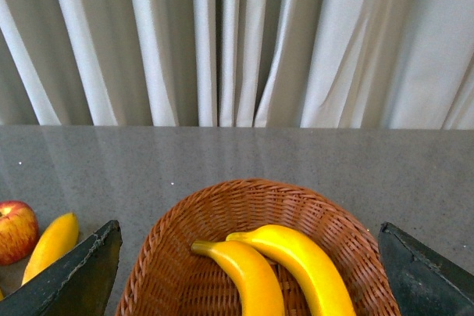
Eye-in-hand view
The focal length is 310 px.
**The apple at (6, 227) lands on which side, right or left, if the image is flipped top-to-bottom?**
left

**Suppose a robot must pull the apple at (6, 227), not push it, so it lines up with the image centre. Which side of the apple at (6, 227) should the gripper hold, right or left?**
right

